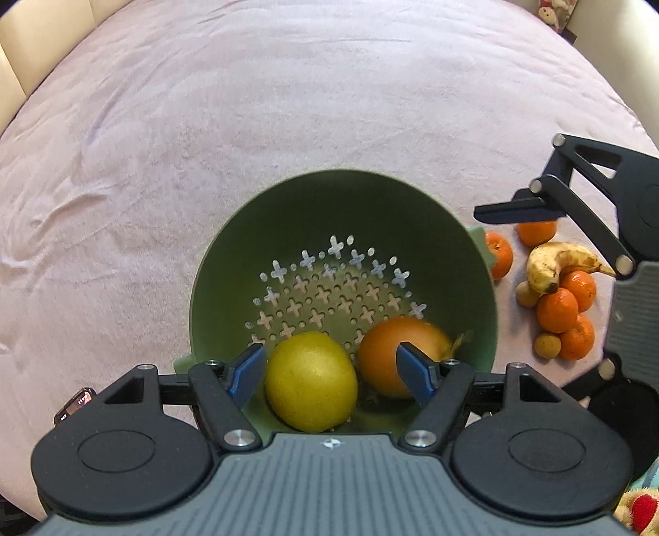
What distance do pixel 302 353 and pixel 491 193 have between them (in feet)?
0.91

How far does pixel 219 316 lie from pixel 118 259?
0.16 metres

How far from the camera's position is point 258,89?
0.37 m

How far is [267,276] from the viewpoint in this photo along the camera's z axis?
25.3 centimetres

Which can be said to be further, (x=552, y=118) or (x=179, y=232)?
(x=552, y=118)

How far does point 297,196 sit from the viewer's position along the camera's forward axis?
0.705 feet

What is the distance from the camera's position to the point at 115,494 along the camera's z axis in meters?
0.03

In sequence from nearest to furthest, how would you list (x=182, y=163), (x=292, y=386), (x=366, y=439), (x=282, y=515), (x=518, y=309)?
(x=282, y=515) < (x=366, y=439) < (x=292, y=386) < (x=518, y=309) < (x=182, y=163)

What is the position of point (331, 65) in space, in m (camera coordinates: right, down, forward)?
(0.001, -0.329, 0.401)

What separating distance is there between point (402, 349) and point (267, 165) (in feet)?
0.83

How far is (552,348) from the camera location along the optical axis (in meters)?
0.23

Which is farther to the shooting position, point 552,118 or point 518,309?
point 552,118

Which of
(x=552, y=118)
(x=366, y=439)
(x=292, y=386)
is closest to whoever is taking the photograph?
(x=366, y=439)

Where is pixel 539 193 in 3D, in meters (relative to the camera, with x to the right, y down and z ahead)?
(0.100, -0.039, 0.119)

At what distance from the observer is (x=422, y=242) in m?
0.23

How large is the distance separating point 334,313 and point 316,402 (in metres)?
0.09

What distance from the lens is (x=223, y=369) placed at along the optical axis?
0.11 metres

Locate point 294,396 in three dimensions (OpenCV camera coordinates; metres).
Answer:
(-0.023, 0.076, 0.183)

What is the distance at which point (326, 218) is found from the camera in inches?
9.57

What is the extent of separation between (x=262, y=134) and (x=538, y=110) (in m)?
0.48

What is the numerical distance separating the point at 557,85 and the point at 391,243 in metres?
0.68

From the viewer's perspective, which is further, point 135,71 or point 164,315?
point 135,71

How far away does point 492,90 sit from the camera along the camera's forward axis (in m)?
0.41
